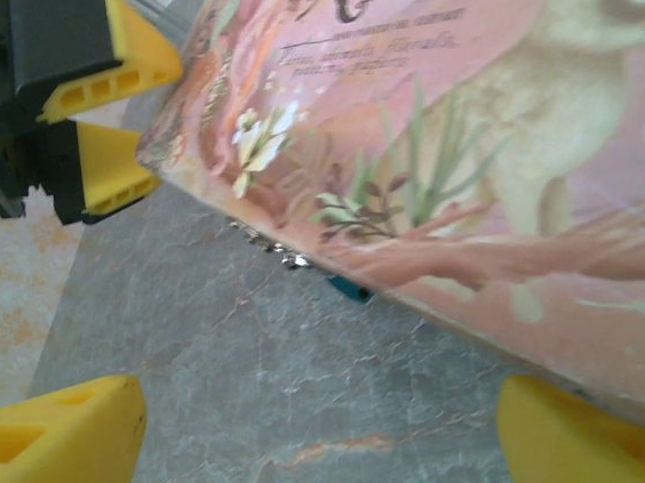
> What distance is the surface at (572,244) from the camera at? Round it.
Approximately 0.06 m.
> Checking: how far is the surface at (189,276) from my camera right now? Round it.
I'd say 0.33 m.
> For the surface at (5,327) and the surface at (377,276), whose distance to the camera is larger?
The surface at (5,327) is further away.
> Less than 0.5 m between the lens and the surface at (233,265)?
Yes
> Check whether the surface at (417,338) lies at a greater depth than the surface at (523,53).
Yes
